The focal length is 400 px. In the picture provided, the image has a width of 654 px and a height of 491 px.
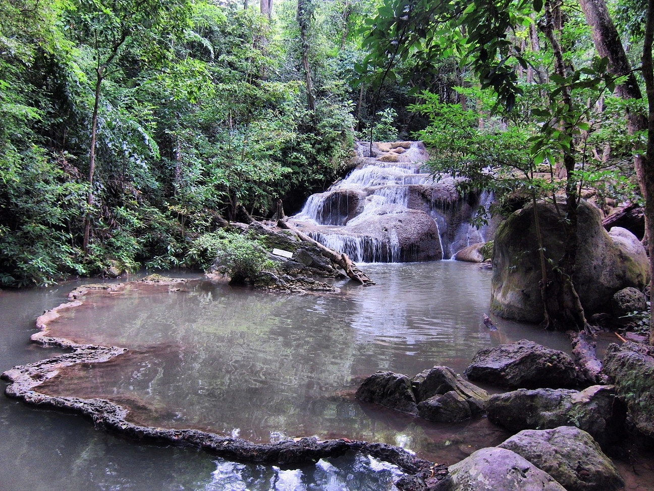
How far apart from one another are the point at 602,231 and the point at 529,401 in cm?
418

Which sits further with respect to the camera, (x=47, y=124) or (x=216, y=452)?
(x=47, y=124)

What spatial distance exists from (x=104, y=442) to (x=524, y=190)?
553 cm

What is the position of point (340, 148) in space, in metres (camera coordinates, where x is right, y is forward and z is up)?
(0.70, 20.22, 4.87)

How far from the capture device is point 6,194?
825cm

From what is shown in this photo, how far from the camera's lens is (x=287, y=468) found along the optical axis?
8.07 feet

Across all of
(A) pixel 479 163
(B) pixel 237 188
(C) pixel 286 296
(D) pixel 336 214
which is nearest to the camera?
(A) pixel 479 163

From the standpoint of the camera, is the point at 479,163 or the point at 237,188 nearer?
the point at 479,163

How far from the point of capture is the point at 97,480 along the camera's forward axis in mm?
2248

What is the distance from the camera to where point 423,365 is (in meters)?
4.21

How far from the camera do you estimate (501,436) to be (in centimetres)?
292

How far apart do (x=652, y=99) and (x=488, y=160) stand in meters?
2.59

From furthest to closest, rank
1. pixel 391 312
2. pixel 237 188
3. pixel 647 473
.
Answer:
1. pixel 237 188
2. pixel 391 312
3. pixel 647 473

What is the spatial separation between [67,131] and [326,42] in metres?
16.2

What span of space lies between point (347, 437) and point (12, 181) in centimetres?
821

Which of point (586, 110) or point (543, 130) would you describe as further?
point (586, 110)

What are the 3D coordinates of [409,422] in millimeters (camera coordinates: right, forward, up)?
(624, 3072, -1342)

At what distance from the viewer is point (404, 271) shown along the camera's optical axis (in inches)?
465

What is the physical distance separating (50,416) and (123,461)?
904 mm

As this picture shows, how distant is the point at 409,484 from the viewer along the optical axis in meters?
2.31

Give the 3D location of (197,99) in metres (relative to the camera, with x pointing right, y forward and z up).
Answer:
(-4.07, 12.63, 4.57)

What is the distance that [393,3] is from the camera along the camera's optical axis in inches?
72.3

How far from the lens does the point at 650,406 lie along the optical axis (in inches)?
105
